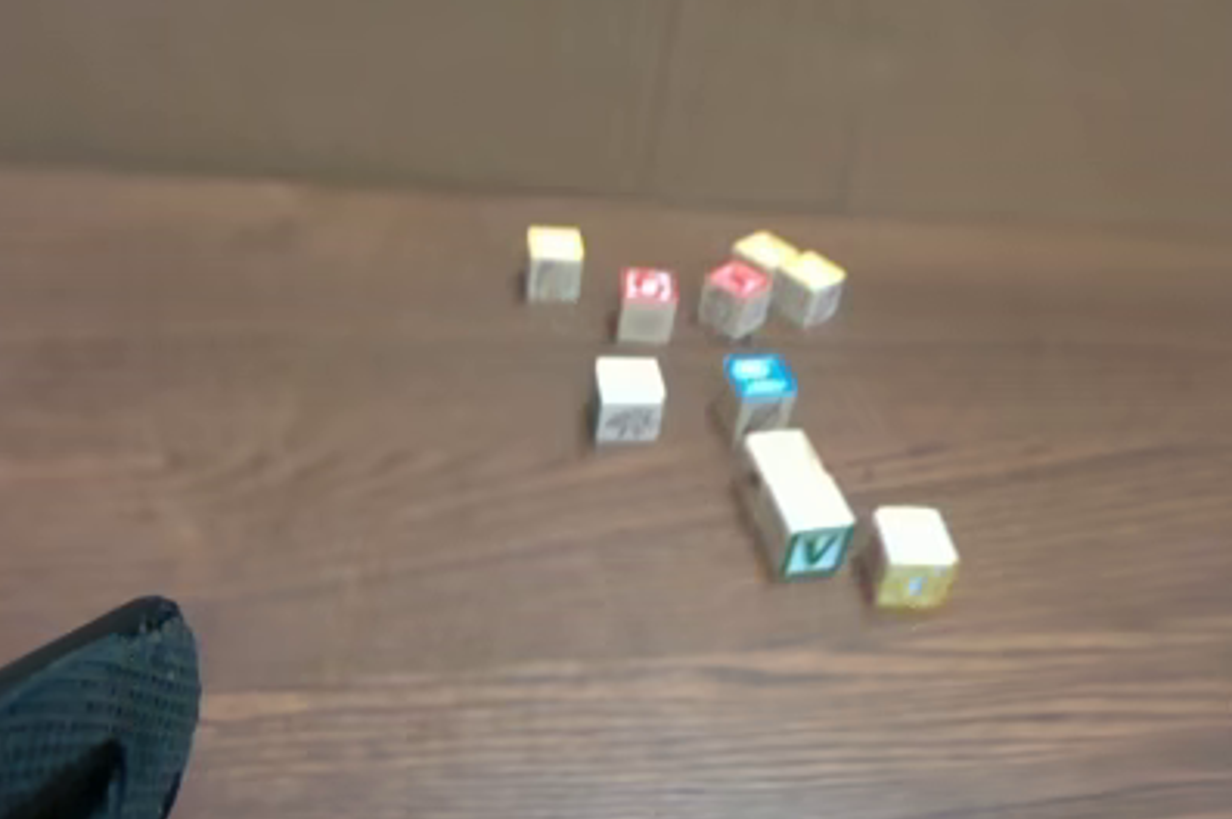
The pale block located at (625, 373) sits 18.8 inches from the camera.
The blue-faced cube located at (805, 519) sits 16.6 inches from the camera.
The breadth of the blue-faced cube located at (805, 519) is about 1.6 inches.
